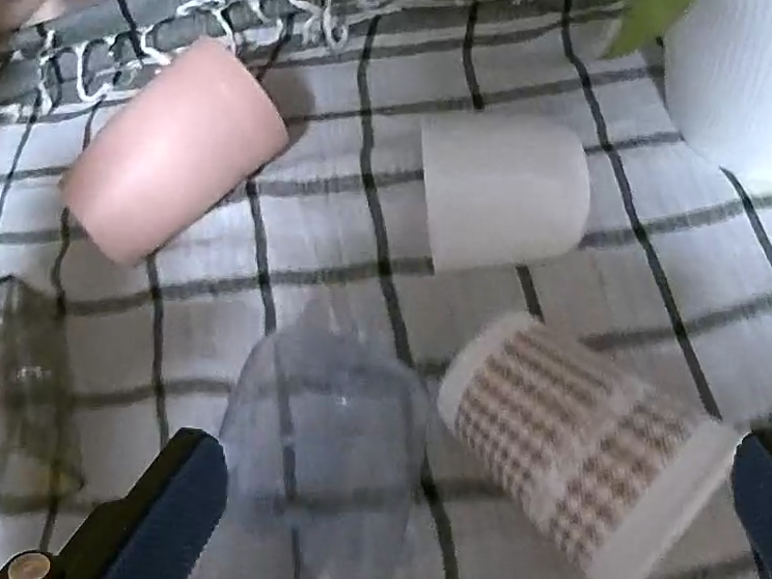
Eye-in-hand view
Based on the image, is the checked paper cup at (583,453) less than 10 centimeters across? Return a boolean.
True

Centring the checked paper cup at (583,453) horizontally in the frame: does it need to travel right or left?
Left.

